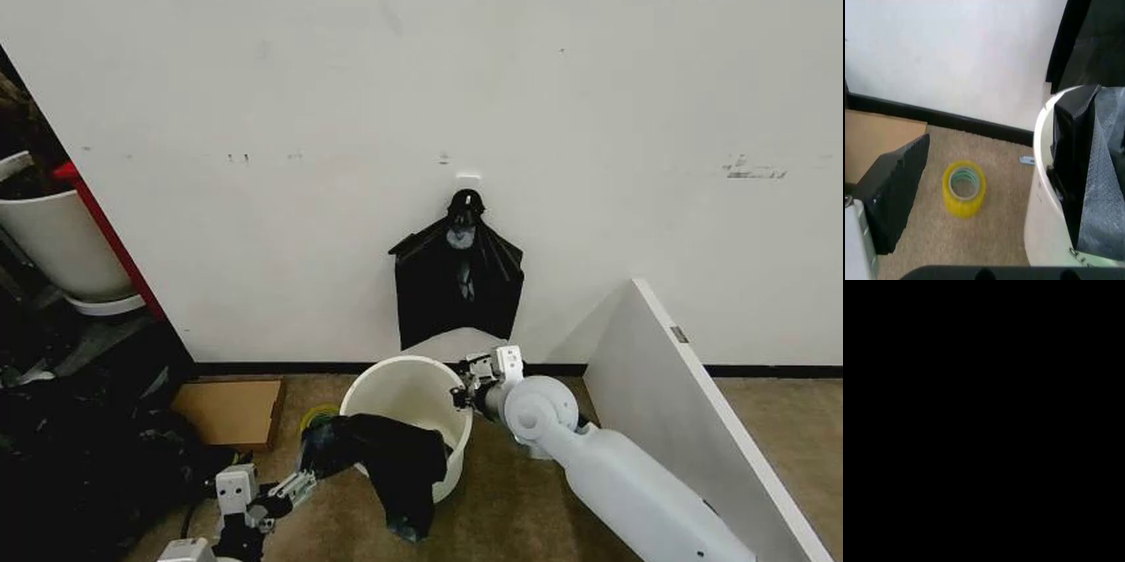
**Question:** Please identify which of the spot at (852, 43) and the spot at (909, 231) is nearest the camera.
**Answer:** The spot at (909, 231)

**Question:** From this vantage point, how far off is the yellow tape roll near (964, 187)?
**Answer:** Approximately 569 mm

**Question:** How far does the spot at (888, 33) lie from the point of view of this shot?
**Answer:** Approximately 529 mm

